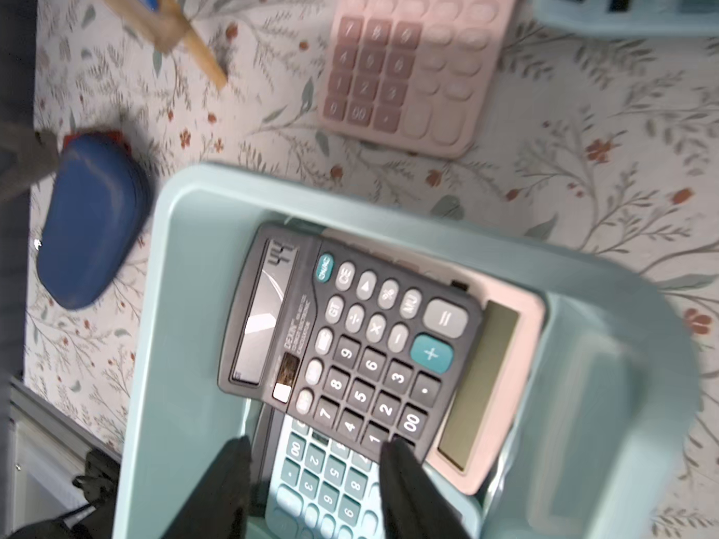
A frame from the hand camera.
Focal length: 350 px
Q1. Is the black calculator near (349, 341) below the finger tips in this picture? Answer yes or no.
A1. No.

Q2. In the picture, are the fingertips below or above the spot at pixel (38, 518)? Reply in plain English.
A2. In the picture, the fingertips are above the spot at pixel (38, 518).

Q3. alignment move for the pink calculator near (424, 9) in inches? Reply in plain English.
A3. Move 2.7 inches to the right and 4.8 inches up to align with the pink calculator near (424, 9).

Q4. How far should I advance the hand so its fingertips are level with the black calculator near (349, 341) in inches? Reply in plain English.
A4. 4.4 inches ahead.

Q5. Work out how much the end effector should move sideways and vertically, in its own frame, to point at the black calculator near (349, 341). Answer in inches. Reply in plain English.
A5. The sideways and vertical offset from the gripper's axis to the black calculator near (349, 341) is 0.7 inches to the right and 2.1 inches down.

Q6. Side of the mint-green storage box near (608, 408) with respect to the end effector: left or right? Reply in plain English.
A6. Right, that's it.

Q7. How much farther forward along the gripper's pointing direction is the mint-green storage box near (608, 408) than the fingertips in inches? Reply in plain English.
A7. Approx. 1.0 inches.

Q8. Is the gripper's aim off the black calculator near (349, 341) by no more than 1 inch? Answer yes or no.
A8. no

